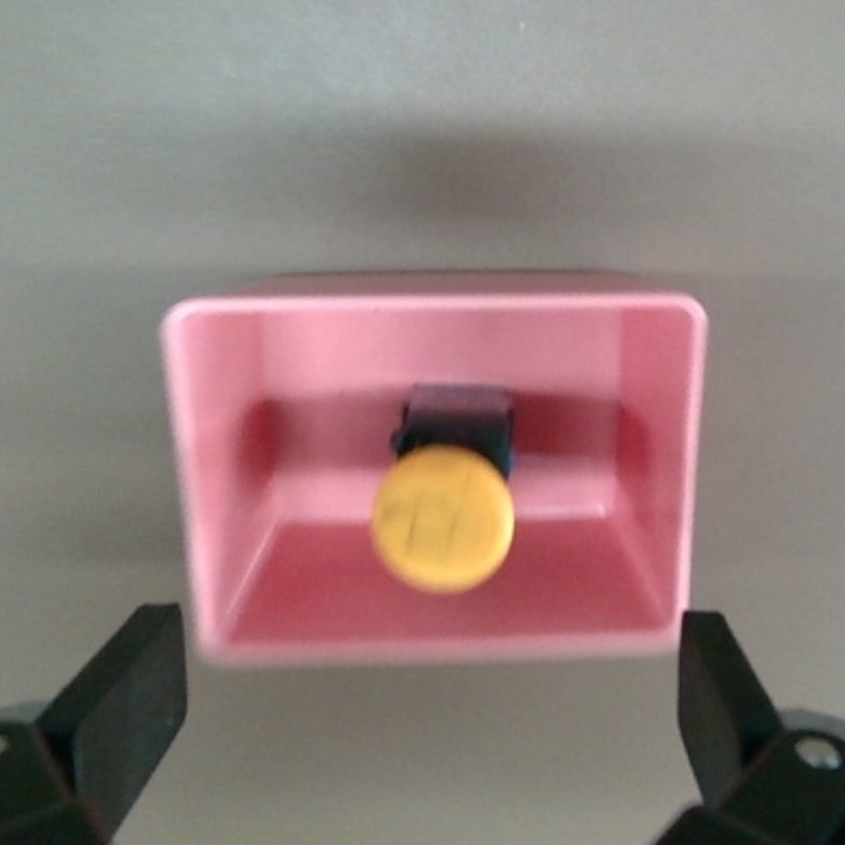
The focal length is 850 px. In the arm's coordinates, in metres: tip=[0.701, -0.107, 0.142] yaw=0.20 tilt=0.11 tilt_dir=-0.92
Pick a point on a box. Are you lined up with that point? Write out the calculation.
Box: at (210, 454)
Spot straight below the gripper: (441, 500)
Offset right in the picture ≈ -0.066 m
Offset up in the picture ≈ 0.006 m
Picture right, in the arm's axes = (cos(yaw), sin(yaw)) = (cos(0.20), sin(0.20)) = (0.980, 0.199)
Picture up, in the arm's axes = (-sin(yaw), cos(yaw)) = (-0.199, 0.980)
Move = offset right × picture right + offset up × picture up = -0.066 × (0.980, 0.199) + 0.006 × (-0.199, 0.980) = (-0.066, -0.007) m
Goal = tip + move = (0.701, -0.107) + (-0.066, -0.007) = (0.635, -0.114) m
Distance to move = √((-0.066)² + (-0.007)²) = 0.066 m
Lined up (within 0.02 m)? 0.066 ≥ 0.02, so no
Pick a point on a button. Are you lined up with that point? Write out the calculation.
Button: at (441, 523)
Spot straight below the gripper: (441, 500)
Offset right in the picture ≈ 0.000 m
Offset up in the picture ≈ -0.006 m
Picture right, in the arm's axes = (cos(yaw), sin(yaw)) = (cos(0.20), sin(0.20)) = (0.980, 0.199)
Picture up, in the arm's axes = (-sin(yaw), cos(yaw)) = (-0.199, 0.980)
Move = offset right × picture right + offset up × picture up = 0.000 × (0.980, 0.199) + (-0.006) × (-0.199, 0.980) = (0.001, -0.006) m
Goal = tip + move = (0.701, -0.107) + (0.001, -0.006) = (0.702, -0.113) m
Distance to move = √(0.001² + (-0.006)²) = 0.006 m
Lined up (within 0.02 m)? 0.006 < 0.02, so yes
